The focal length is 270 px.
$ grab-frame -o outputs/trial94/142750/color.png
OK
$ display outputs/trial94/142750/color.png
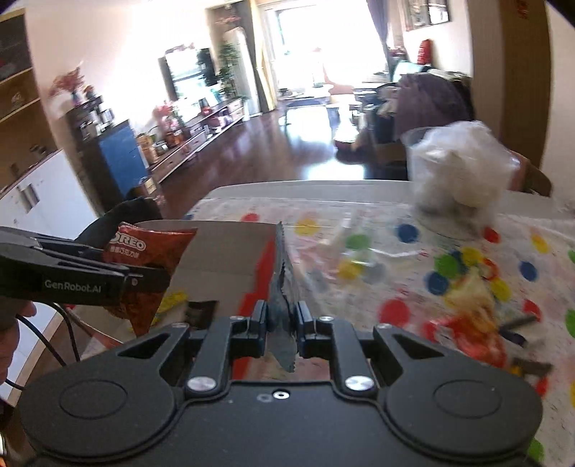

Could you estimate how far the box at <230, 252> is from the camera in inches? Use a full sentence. The distance from the camera to the box at <230, 252> is 16.2 in.
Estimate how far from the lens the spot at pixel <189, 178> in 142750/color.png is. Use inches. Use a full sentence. Measured from the camera, the spot at pixel <189, 178> in 142750/color.png is 109.6 in away.
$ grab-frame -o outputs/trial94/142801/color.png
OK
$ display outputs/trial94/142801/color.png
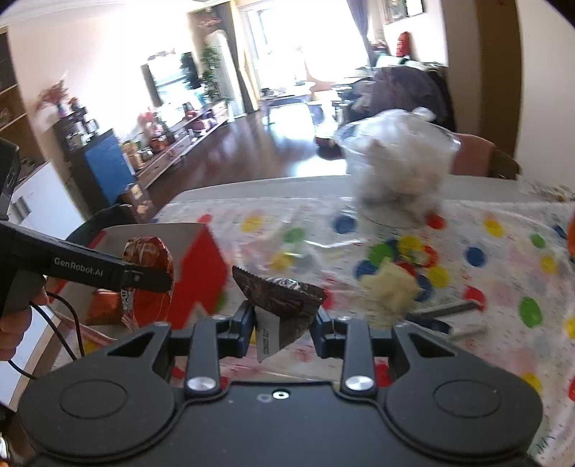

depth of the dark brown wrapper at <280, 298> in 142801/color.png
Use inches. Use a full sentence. The distance between the lens and the dark brown wrapper at <280, 298> in 142801/color.png is 4.8 in.
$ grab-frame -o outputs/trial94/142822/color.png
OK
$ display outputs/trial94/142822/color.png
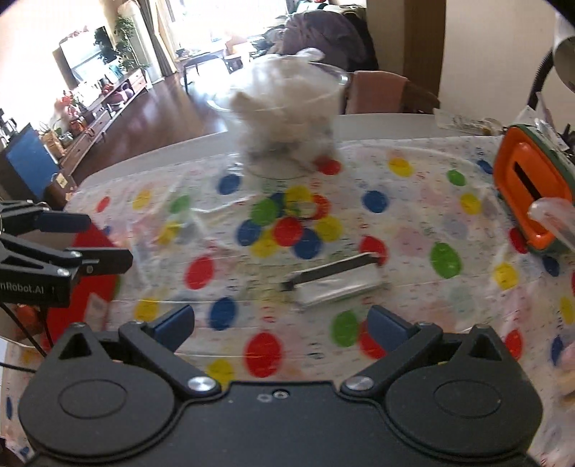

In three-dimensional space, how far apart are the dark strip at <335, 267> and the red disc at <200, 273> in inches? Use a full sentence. As the crow flies, the dark strip at <335, 267> to the red disc at <200, 273> is 7.2 in.
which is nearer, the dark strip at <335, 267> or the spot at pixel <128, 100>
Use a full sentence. Looking at the dark strip at <335, 267> and the spot at pixel <128, 100>, the camera sits closer to the dark strip at <335, 267>.
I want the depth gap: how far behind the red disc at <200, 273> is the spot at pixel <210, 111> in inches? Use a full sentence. With the red disc at <200, 273> set to zero depth, the spot at pixel <210, 111> sits at 80.8 in.
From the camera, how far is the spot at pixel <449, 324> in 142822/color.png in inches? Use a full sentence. The spot at pixel <449, 324> in 142822/color.png sits 10.3 in from the camera.
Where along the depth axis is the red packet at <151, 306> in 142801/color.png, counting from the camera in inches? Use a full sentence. The red packet at <151, 306> in 142801/color.png has a depth from the camera of 8.1 in.
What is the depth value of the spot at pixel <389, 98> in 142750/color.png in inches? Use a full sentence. Measured from the camera, the spot at pixel <389, 98> in 142750/color.png is 62.7 in away.
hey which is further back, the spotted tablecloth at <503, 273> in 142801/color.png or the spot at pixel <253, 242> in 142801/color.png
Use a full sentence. Looking at the spotted tablecloth at <503, 273> in 142801/color.png and the spot at pixel <253, 242> in 142801/color.png, the one further back is the spot at pixel <253, 242> in 142801/color.png.
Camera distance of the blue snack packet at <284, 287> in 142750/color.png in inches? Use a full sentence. Relative to the camera, the blue snack packet at <284, 287> in 142750/color.png sits at a depth of 4.9 in.
